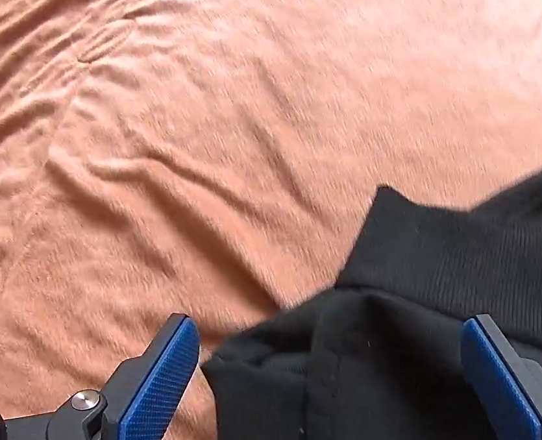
As seen in the photo, which lies farther from the camera: the orange-brown bedspread at x=256, y=52 or the point at x=88, y=349?
the orange-brown bedspread at x=256, y=52
